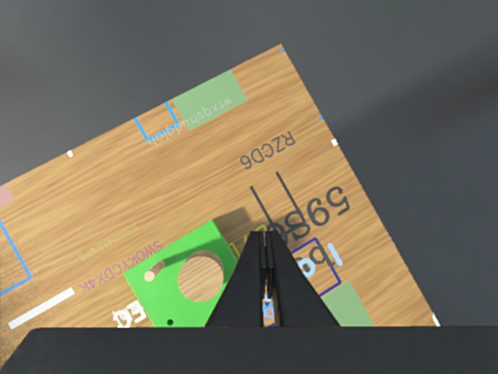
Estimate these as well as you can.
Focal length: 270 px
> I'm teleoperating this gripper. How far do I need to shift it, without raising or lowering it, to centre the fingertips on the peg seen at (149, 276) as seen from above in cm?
~8.8 centimeters
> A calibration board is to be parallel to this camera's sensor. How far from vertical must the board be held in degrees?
~84°
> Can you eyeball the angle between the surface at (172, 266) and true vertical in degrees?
~90°
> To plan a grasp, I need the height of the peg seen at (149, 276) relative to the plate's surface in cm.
~4.0 centimeters
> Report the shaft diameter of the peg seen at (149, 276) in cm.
~0.8 centimeters
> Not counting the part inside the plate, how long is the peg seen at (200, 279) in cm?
~3.0 centimeters
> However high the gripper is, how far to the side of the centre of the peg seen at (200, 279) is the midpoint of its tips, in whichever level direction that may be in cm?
~6.0 centimeters
